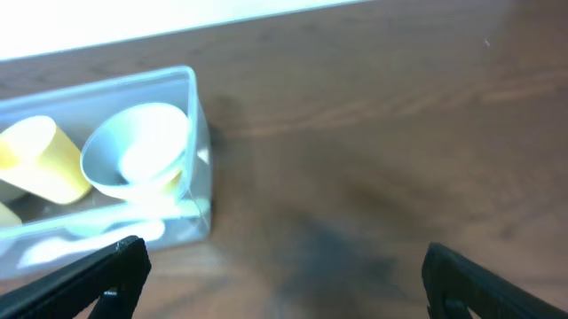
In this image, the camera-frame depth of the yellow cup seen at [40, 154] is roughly 28.1 centimetres.
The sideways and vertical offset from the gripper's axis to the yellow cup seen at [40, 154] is 23.9 centimetres left and 4.2 centimetres down.
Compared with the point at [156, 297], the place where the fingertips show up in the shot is higher.
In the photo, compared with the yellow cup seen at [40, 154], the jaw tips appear lower.
